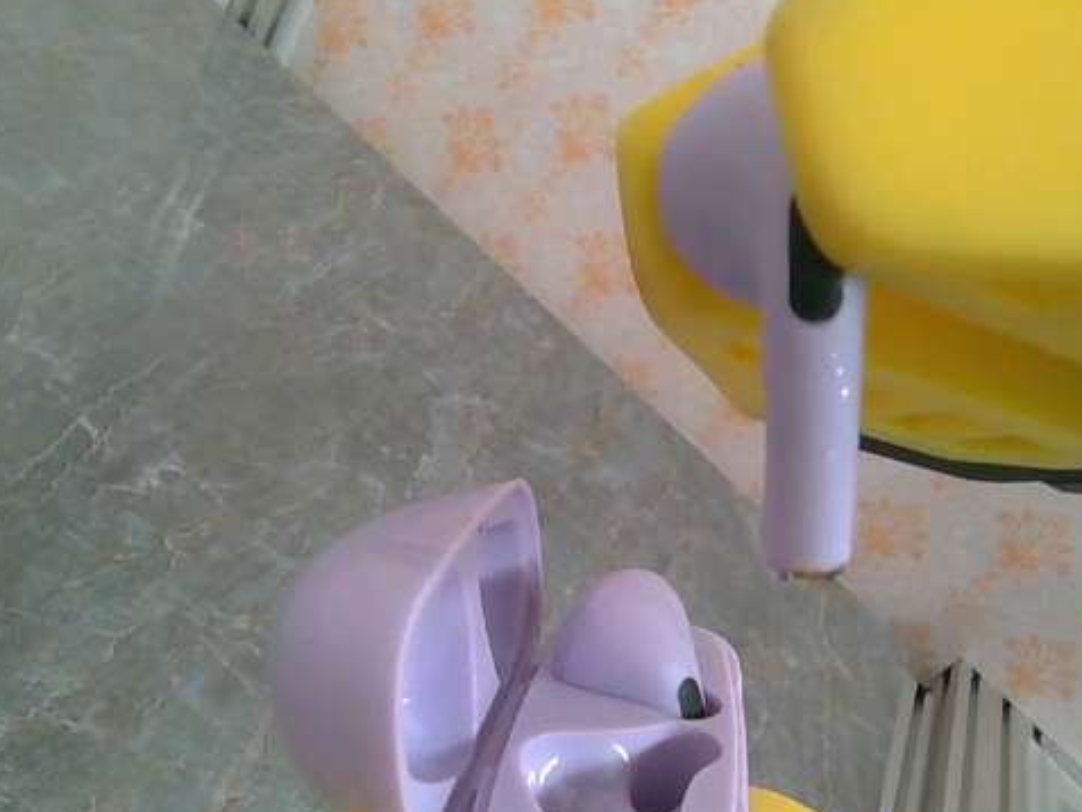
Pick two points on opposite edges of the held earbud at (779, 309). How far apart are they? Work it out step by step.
Actual size ≈ 3.1 cm
Edge pixels: (710, 88), (854, 547)
Size in the image = sqrt((854 - 710)^2 + (547 - 88)^2) = 481 px
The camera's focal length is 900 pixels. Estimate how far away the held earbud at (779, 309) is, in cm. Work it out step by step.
Distance from the camera = focal length * actual size / size in the image = 900 * 3.1 / 481 = 5.8 cm
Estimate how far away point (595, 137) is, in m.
0.635
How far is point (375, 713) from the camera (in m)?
0.059
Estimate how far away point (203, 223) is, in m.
0.451
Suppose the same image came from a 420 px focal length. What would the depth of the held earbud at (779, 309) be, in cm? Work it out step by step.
Distance from the camera = focal length * actual size / size in the image = 420 * 3.1 / 481 = 2.7 cm
